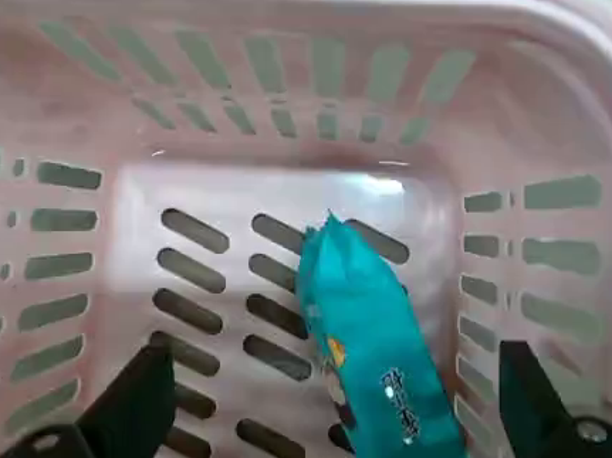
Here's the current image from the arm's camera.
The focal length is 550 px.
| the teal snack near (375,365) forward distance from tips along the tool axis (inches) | 2 |
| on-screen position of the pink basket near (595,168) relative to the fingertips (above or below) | above |
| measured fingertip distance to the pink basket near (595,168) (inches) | 3 |
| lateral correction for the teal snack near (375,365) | right |
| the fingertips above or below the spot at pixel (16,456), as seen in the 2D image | above |
